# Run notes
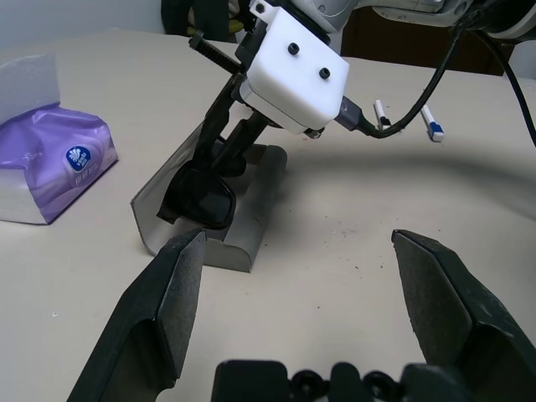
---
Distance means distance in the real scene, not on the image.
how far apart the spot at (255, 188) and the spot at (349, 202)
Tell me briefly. Roughly 3.5 inches in a straight line.
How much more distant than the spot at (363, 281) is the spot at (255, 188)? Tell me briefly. Close to 1.9 inches.
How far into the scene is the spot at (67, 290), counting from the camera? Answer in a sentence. I'd say 9.0 inches.
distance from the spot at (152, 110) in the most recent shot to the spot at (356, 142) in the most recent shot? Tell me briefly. 12.1 inches
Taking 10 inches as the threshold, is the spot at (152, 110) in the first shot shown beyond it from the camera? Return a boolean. True
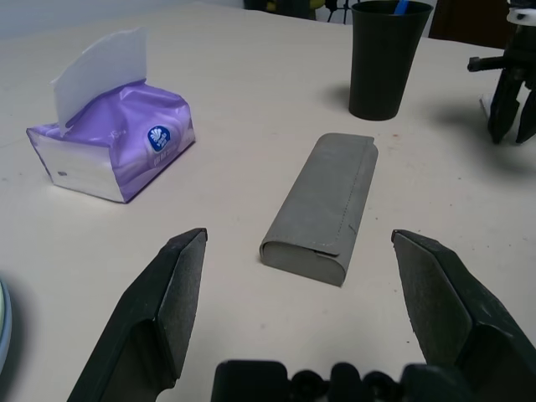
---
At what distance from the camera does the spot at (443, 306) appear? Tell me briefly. 3.3 inches from the camera.
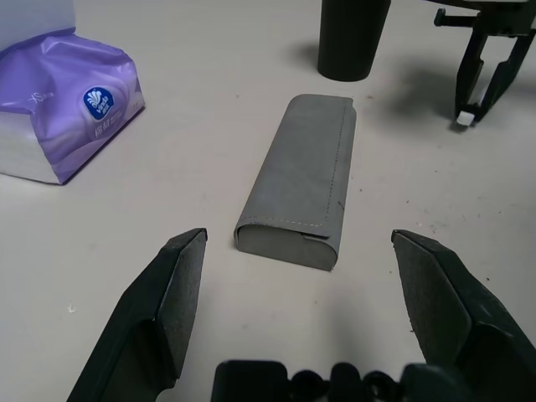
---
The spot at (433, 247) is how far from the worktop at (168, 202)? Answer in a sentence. I'd say 6.7 inches.
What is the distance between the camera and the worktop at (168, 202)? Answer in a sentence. The worktop at (168, 202) sits about 8.7 inches away.
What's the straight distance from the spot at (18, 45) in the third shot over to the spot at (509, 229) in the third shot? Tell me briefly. Around 13.5 inches, point to point.
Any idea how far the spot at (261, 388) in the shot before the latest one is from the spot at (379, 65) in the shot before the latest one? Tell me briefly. Around 14.1 inches, point to point.
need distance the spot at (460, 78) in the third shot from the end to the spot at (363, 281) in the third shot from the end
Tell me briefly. 20.5 inches or so.
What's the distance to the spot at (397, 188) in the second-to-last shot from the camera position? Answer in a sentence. I'd estimate 11.3 inches.
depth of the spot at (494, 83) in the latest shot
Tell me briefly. Approximately 10.6 inches.
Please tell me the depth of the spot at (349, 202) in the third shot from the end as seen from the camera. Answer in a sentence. I'd say 11.9 inches.
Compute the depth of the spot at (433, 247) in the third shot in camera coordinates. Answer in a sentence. I'd estimate 3.8 inches.
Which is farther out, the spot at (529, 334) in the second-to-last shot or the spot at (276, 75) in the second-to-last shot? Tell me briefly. The spot at (276, 75) in the second-to-last shot, I'd say.
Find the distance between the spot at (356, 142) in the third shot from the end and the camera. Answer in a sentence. I'd estimate 15.5 inches.
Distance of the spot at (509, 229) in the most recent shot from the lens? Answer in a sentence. That's 8.1 inches.
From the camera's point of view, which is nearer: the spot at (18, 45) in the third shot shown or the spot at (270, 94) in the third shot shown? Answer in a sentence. That would be the spot at (18, 45) in the third shot shown.
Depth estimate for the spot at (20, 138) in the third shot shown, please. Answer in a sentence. The depth is 8.2 inches.
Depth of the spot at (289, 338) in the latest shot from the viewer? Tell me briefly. 6.1 inches from the camera.
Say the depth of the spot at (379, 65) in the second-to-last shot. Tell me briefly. Maybe 13.6 inches.
